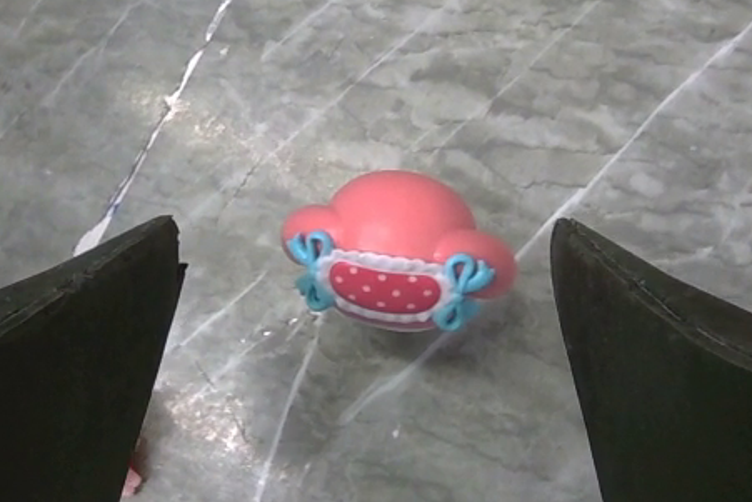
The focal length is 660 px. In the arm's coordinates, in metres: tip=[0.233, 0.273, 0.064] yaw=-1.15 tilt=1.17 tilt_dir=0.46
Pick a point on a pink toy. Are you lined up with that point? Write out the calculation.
Pink toy: pixel (399, 251)
Spot straight below the gripper: (363, 237)
Error right in the picture ≈ 0.008 m
Error up in the picture ≈ -0.004 m
Picture right, in the arm's axes = (cos(yaw), sin(yaw)) = (cos(-1.15), sin(-1.15)) = (0.408, -0.913)
Picture up, in the arm's axes = (-sin(yaw), cos(yaw)) = (0.913, 0.408)
Move = error right · picture right + error up · picture up = 0.008 · (0.408, -0.913) + (-0.004) · (0.913, 0.408) = (0.000, -0.009) m
Goal = tip + move = (0.233, 0.273) + (0.000, -0.009) = (0.233, 0.264) m
Length of the move = √(0.000² + (-0.009)²) = 0.009 m
Lined up (within 0.02 m)? 0.009 < 0.02, so yes
